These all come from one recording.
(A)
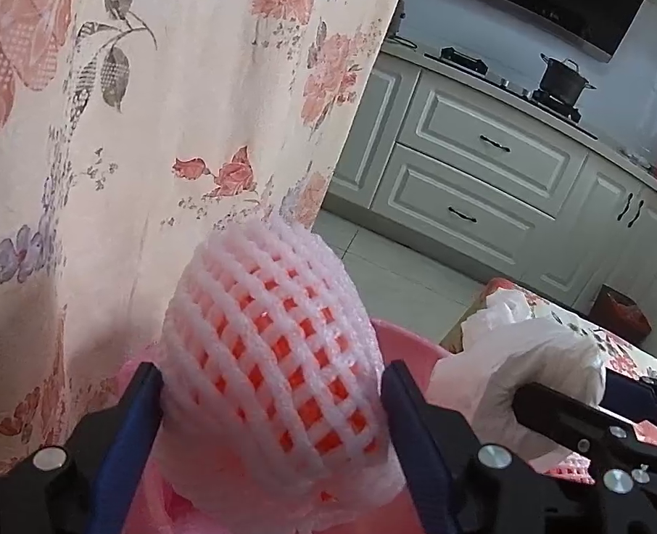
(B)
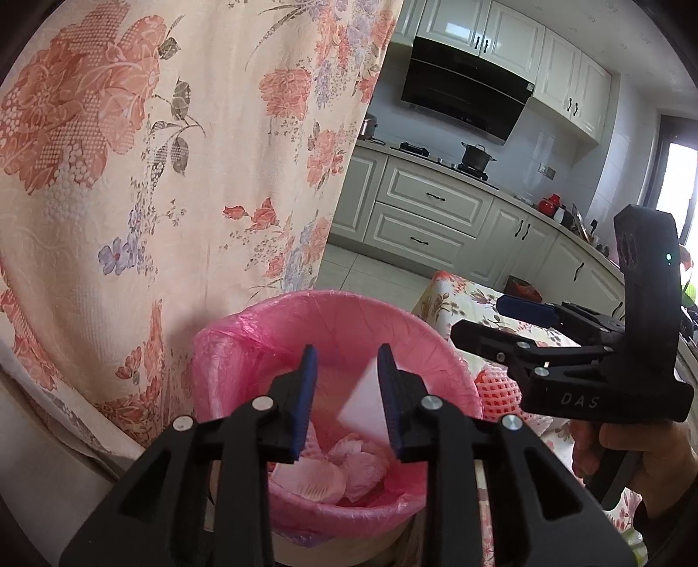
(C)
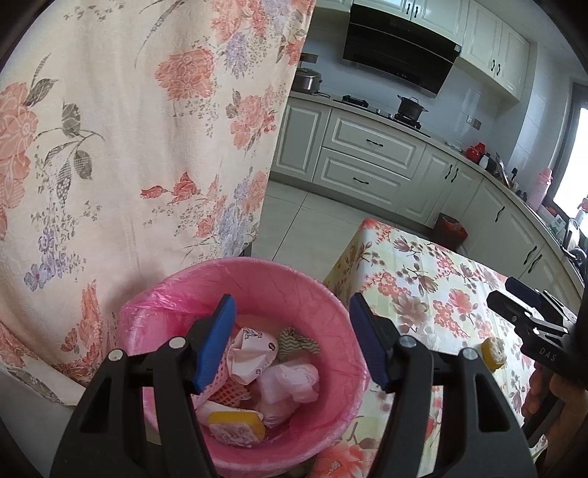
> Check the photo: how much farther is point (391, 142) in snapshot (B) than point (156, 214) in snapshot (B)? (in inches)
67 inches
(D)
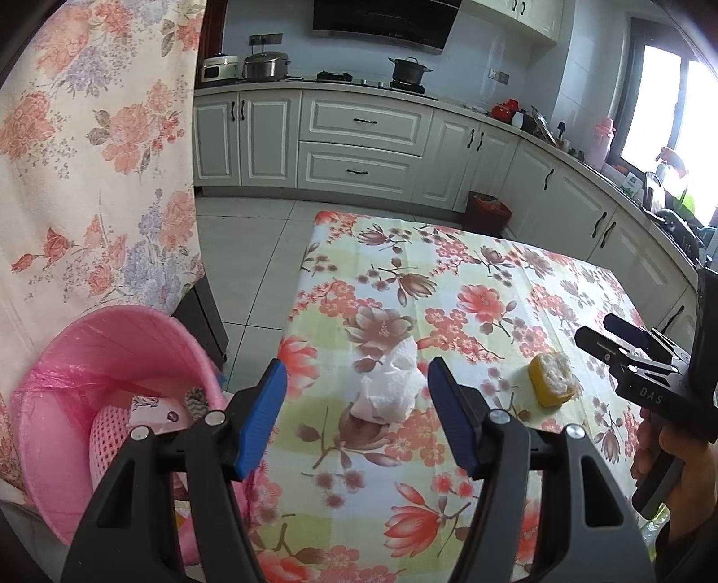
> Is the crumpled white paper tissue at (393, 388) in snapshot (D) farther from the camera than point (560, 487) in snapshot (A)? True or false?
True
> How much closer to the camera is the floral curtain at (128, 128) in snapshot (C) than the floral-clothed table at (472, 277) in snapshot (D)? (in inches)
10 inches
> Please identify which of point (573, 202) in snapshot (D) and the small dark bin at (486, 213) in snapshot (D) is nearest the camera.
Point (573, 202) in snapshot (D)
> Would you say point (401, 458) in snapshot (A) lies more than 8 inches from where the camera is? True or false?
False
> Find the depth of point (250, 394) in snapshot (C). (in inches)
11 inches
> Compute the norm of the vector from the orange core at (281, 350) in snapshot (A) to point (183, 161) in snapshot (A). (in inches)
8 inches
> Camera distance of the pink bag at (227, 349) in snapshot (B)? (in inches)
8 inches
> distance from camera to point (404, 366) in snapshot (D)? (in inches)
10 inches
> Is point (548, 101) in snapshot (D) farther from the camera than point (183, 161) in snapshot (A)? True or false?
True
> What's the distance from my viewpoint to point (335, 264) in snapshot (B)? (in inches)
69 inches
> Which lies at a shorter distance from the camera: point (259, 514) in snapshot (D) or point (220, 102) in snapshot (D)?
Point (259, 514) in snapshot (D)
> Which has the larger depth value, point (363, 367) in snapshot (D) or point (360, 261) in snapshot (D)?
Point (360, 261) in snapshot (D)
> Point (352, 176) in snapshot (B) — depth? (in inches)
66 inches
